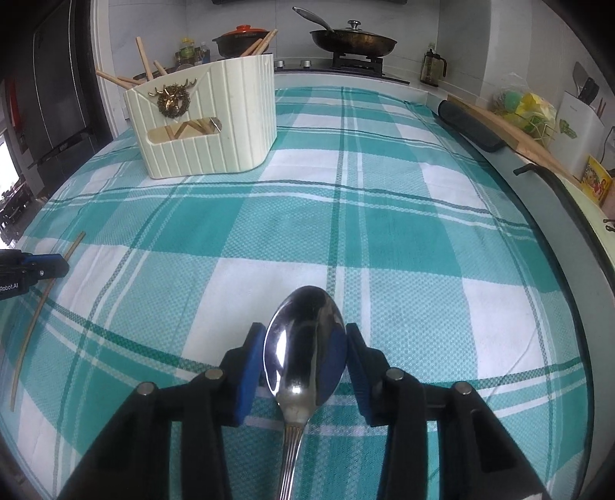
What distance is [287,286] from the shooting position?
5.72 inches

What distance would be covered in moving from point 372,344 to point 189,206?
192 millimetres

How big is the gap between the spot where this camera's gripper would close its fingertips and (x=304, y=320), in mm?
26

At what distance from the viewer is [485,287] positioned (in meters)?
0.141

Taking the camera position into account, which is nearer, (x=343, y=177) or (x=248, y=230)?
(x=248, y=230)

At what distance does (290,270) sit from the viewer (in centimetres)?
15.3

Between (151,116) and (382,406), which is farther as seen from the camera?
(151,116)

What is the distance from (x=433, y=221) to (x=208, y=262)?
18.7 centimetres

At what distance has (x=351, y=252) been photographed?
0.162 metres

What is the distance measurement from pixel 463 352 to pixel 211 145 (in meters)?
0.275

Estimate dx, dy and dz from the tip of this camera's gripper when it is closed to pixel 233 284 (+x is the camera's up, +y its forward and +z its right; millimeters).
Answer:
(25, 17, -46)

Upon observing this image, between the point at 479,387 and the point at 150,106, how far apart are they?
35.7cm

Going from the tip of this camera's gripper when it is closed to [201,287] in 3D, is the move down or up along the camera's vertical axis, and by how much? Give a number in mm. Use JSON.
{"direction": "up", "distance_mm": 22}

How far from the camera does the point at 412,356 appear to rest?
115 mm

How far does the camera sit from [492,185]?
0.808ft

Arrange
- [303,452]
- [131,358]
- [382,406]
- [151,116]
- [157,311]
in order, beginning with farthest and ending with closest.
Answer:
[151,116] > [157,311] > [131,358] > [303,452] > [382,406]

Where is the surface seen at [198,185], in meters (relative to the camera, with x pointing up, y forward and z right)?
(0.083, 0.219, -0.108)

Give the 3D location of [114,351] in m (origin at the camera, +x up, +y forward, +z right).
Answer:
(-0.056, 0.111, -0.125)

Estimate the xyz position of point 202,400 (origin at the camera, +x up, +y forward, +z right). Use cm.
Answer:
(-4.2, 6.1, -3.2)

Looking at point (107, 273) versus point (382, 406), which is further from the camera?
point (107, 273)

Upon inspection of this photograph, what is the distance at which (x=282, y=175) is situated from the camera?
22.6 cm

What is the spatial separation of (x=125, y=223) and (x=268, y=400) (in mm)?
214

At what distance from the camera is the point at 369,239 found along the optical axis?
6.70 inches

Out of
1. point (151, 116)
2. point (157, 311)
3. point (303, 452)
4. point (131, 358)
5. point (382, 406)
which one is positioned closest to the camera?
point (382, 406)

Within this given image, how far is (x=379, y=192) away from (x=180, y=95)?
215 millimetres

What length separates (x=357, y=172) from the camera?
0.230 meters

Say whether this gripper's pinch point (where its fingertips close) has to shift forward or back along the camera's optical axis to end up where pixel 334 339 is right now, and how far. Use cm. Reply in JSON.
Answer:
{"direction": "back", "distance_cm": 2.3}
